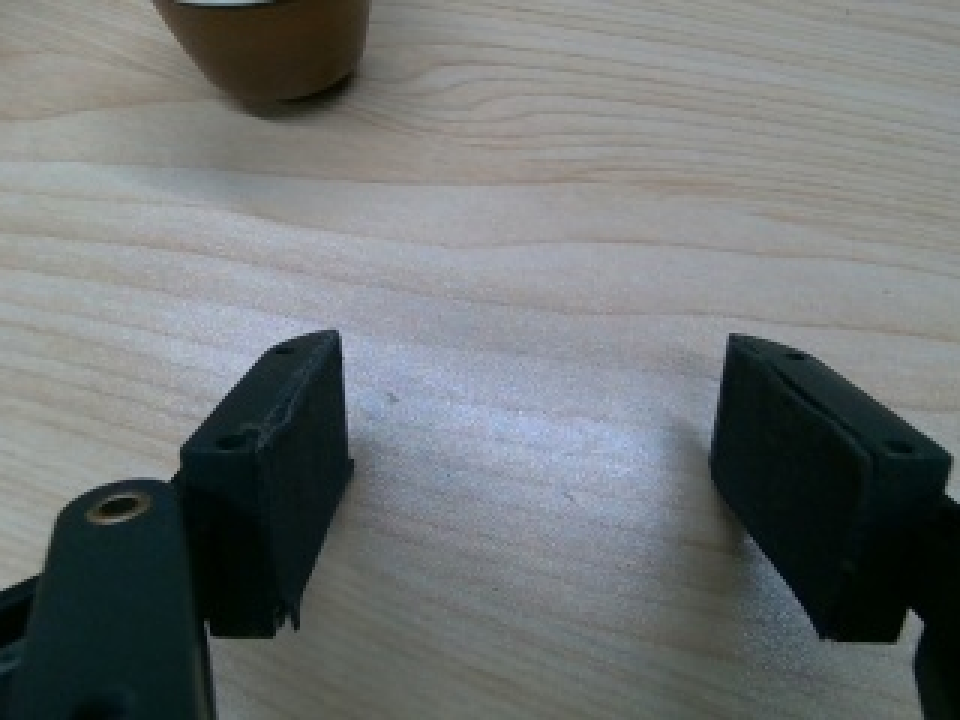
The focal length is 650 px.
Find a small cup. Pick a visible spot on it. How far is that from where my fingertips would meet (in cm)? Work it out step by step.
Where the fingertips would meet: at (530, 397), depth ≈ 11.2 cm
Small cup: at (274, 52), depth ≈ 12.5 cm
Forward = object depth − fingertip depth = 12.5 − 11.2 = 1.3 cm
Right of the fingertips ≈ -4.8 cm
Down from the fingertips ≈ -6.6 cm
Total distance = √(forward² + right² + down²) = √(1.3² + (-4.8)² + (-6.6)²) = 8.3 cm
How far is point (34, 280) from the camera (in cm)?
12.3
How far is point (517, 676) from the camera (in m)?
0.091
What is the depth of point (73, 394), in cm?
11.2
